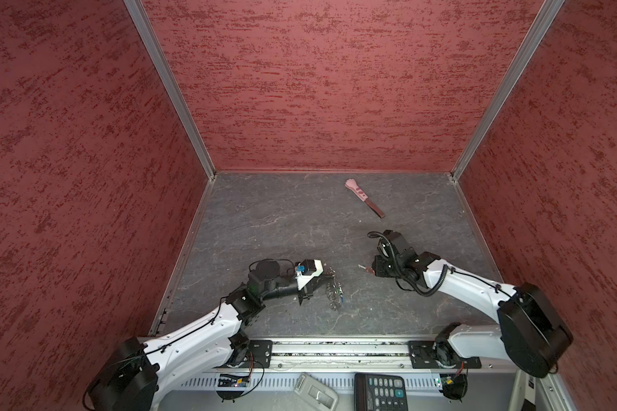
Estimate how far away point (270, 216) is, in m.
1.080
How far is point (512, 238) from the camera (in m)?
0.909
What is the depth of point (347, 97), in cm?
96.8
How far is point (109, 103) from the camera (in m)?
0.677
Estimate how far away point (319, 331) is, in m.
0.799
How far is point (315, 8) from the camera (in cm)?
75.1
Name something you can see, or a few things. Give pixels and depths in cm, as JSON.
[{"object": "pink handled knife", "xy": [350, 183], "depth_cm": 115.3}, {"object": "black calculator", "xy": [372, 392], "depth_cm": 67.6}, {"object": "aluminium front rail", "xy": [289, 354], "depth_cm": 76.4}, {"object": "grey plastic device", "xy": [321, 395], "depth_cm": 68.3}]
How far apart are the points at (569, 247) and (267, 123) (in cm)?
106.8
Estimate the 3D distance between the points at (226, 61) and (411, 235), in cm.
93.0
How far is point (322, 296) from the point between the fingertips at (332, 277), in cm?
18.3
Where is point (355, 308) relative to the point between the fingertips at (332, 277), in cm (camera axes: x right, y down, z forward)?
8.0, 13.9, 11.8
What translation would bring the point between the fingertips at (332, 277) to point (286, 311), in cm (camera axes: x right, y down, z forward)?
-14.4, 14.7, 11.2
